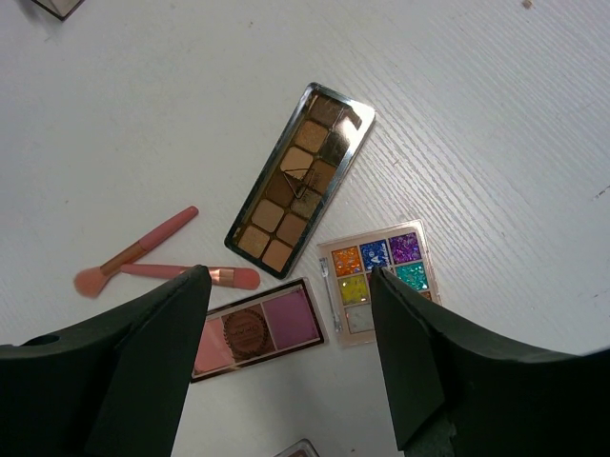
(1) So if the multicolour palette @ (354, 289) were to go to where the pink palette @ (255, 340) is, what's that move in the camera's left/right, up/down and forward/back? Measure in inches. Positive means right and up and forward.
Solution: (-2.6, -1.5, 0.5)
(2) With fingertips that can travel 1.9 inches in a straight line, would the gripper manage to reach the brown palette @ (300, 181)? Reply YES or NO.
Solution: NO.
